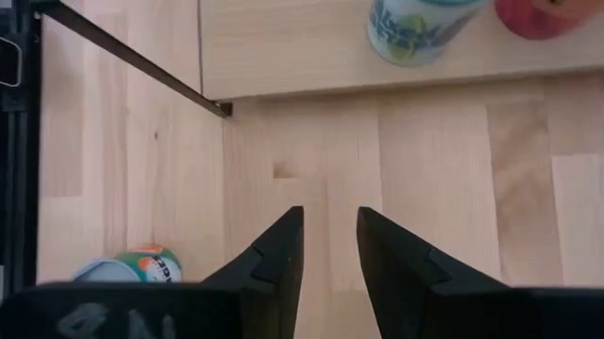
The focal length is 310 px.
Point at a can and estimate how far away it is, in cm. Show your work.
Position in the image: (143, 265)
Edges: (91, 263), (178, 263)
Apparent size = 178 − 91 = 87 px
Real size ≈ 6.5 cm
Distance from the camera = focal length × real size ÷ apparent size = 310 × 6.5 ÷ 87 = 23.2 cm
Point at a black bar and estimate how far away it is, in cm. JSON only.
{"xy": [66, 19], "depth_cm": 11.6}
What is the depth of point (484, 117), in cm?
26.5
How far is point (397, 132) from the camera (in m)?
0.270
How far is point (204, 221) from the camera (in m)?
0.278
